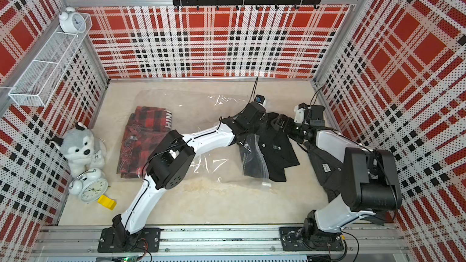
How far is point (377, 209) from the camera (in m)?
0.482
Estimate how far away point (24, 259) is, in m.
0.703
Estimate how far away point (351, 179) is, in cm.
48.3
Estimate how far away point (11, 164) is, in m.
0.662
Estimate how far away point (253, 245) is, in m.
0.742
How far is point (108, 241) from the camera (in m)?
0.745
